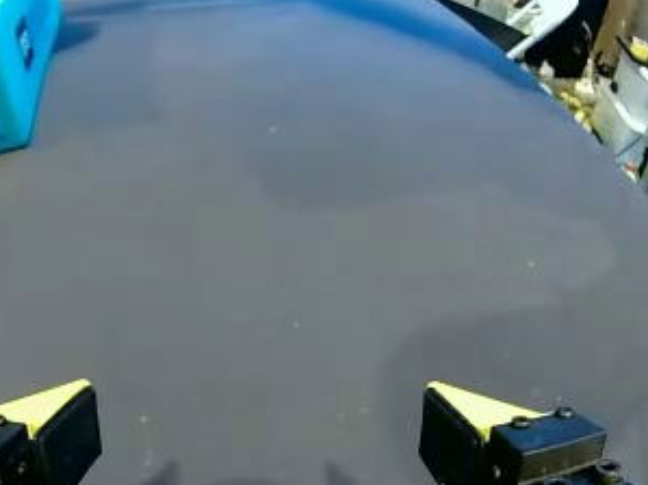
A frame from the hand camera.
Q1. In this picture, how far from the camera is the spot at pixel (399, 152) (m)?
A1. About 0.429 m

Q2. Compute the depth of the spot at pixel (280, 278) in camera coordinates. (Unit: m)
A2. About 0.323 m

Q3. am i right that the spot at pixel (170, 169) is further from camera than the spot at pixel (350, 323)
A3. Yes

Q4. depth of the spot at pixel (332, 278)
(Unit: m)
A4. About 0.328 m

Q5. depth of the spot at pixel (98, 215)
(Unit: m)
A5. About 0.338 m

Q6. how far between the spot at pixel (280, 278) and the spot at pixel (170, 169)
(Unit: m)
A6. About 0.147 m

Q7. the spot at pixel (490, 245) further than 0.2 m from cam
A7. Yes

